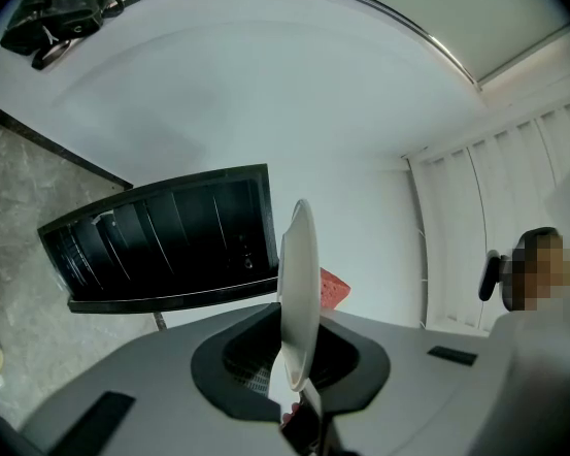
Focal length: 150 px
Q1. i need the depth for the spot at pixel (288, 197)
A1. 1173 mm

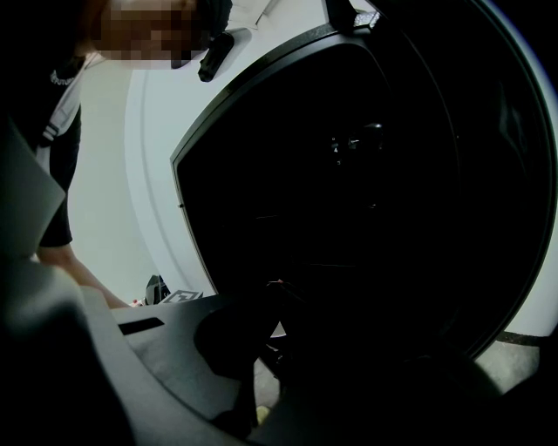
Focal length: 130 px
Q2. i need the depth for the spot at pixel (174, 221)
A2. 525 mm

